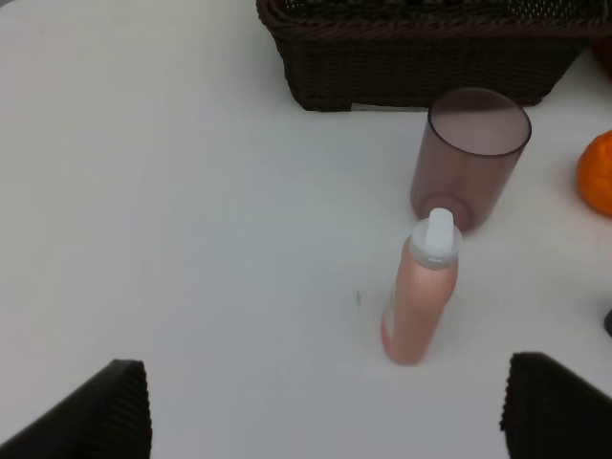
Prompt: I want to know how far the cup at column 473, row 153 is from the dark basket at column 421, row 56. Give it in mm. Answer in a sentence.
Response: In the real scene, the cup at column 473, row 153 and the dark basket at column 421, row 56 are separated by 137 millimeters, point to point.

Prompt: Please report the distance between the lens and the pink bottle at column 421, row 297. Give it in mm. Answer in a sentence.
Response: The estimated depth of the pink bottle at column 421, row 297 from the camera is 335 millimeters.

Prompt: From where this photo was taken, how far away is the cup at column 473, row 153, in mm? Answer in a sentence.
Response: The depth of the cup at column 473, row 153 is 378 millimeters.

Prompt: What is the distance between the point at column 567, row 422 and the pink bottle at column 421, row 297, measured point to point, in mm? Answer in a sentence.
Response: From the point at column 567, row 422 to the pink bottle at column 421, row 297 it is 239 millimeters.

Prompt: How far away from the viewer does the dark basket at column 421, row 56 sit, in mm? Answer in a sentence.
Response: The dark basket at column 421, row 56 appears at a camera distance of 477 millimeters.

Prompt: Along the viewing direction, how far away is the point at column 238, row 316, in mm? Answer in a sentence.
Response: Relative to the camera, the point at column 238, row 316 sits at a depth of 413 millimeters.

